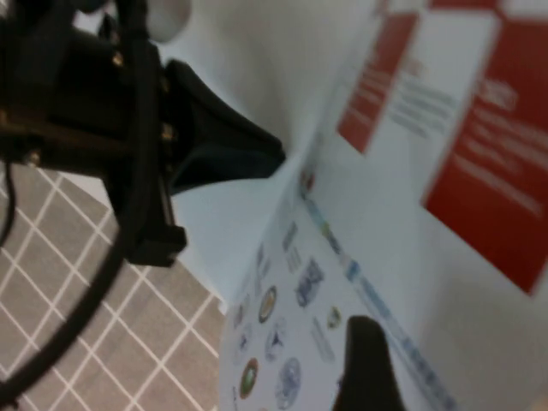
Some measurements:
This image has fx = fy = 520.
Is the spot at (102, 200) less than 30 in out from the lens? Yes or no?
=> Yes
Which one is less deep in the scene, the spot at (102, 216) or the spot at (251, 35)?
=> The spot at (251, 35)
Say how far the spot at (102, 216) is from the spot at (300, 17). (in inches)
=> 7.7 in
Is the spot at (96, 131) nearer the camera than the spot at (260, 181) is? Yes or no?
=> Yes
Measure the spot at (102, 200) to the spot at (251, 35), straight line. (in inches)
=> 6.2 in
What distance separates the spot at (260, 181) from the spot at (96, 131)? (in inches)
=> 4.6 in
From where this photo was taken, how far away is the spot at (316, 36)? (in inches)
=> 10.9 in
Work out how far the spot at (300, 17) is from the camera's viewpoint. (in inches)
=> 11.1 in
